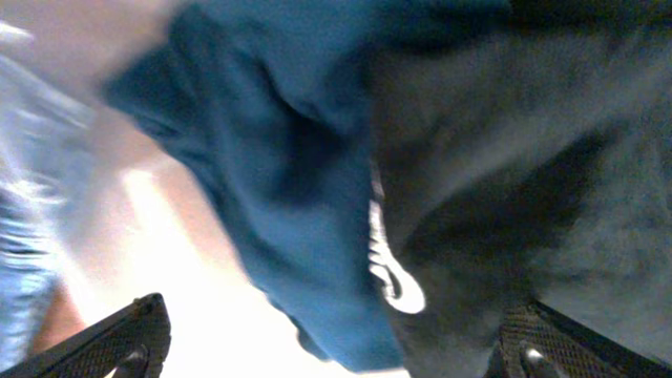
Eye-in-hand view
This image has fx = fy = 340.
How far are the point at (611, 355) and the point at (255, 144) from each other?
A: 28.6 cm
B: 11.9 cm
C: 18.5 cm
B: 11.9 cm

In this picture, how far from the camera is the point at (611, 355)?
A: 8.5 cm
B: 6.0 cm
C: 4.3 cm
B: 6.0 cm

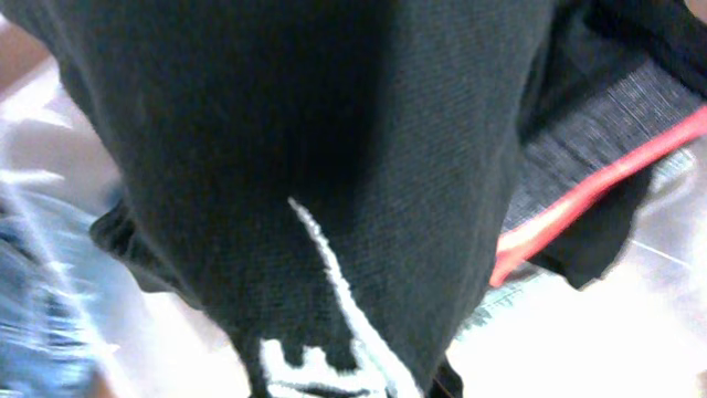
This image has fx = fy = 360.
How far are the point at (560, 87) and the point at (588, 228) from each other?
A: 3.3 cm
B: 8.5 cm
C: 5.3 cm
B: 8.5 cm

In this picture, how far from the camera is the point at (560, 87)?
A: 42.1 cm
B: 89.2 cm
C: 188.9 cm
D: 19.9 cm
D: 19.9 cm

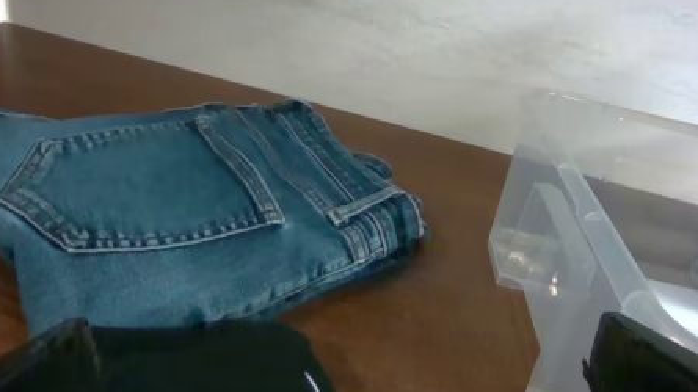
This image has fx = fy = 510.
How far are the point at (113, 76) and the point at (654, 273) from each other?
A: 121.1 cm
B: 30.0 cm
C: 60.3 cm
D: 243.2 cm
C: 60.3 cm

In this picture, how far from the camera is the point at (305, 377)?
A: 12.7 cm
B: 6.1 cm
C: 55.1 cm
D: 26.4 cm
D: 26.4 cm

